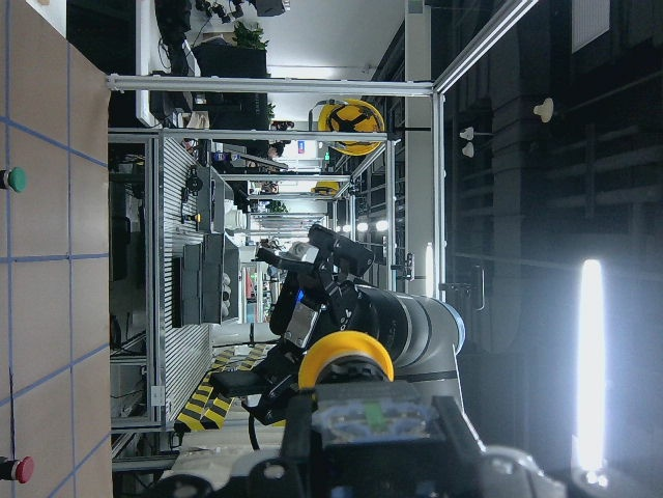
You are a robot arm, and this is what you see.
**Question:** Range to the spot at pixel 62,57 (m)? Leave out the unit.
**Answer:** 1.013

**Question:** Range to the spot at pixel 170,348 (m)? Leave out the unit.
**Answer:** 1.860

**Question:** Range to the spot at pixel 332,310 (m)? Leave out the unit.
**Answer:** 0.367

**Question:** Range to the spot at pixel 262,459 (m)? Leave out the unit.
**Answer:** 0.113

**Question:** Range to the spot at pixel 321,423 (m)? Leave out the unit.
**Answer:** 0.130

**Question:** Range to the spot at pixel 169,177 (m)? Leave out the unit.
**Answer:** 1.914

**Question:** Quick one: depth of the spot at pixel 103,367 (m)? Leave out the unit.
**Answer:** 1.202

